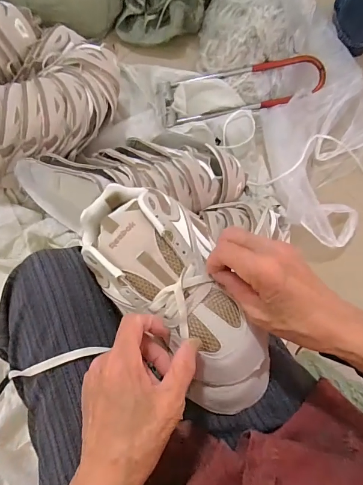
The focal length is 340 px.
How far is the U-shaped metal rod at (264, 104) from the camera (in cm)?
79.6
